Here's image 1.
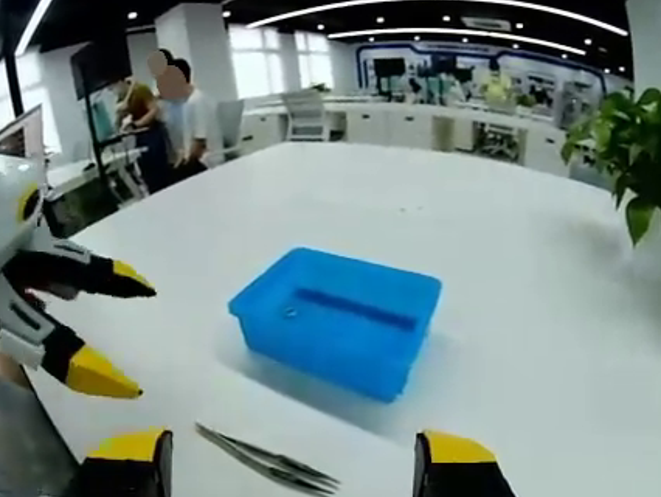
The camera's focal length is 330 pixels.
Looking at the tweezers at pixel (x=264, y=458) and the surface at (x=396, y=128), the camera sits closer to the tweezers at pixel (x=264, y=458).
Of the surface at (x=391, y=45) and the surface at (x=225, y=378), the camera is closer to the surface at (x=225, y=378).
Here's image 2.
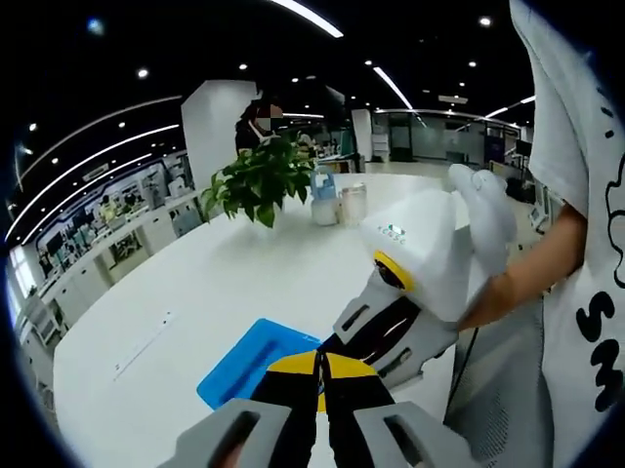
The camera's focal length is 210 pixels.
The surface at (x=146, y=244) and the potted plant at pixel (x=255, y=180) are 230.3 cm apart.
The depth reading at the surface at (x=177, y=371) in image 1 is 27.5 cm.
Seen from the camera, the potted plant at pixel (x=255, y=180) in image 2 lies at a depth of 51.8 cm.
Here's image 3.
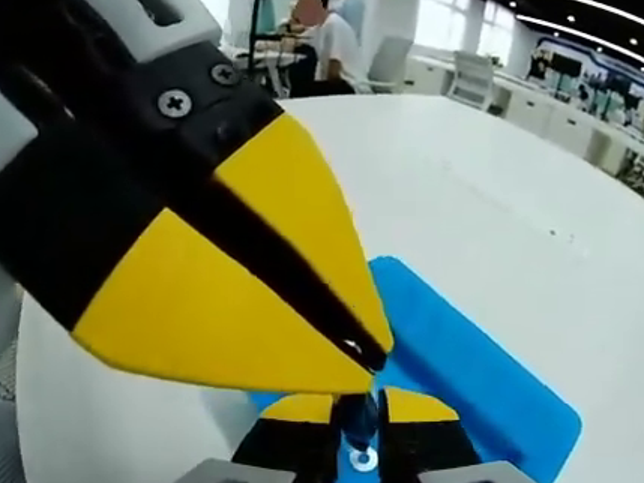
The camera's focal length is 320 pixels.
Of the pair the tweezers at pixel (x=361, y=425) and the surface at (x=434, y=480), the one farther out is the tweezers at pixel (x=361, y=425).
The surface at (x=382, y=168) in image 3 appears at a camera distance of 44.2 cm.
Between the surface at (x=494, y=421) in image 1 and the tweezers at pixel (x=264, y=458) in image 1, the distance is 18.3 cm.
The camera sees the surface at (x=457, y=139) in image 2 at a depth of 404.7 cm.
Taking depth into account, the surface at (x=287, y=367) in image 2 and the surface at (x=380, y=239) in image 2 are 7.4 cm apart.
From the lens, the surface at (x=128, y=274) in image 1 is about 20.7 cm away.
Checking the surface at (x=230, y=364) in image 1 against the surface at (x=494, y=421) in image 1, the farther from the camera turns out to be the surface at (x=230, y=364) in image 1.
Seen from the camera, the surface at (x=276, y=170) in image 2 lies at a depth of 54.5 cm.
